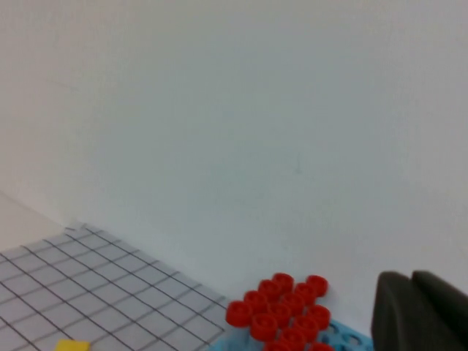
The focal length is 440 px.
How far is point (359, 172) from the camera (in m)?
0.562
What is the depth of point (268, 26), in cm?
59.8
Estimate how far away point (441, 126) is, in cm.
49.9
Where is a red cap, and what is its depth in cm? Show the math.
Position in the image: (239, 310)
Edges: (239, 300), (239, 327)
Span in the image = 327 - 300 = 27 px
Actual span: about 3.1 cm
Depth = focal length * actual span / span in the image = 440 * 3.1 / 27 = 50.5 cm
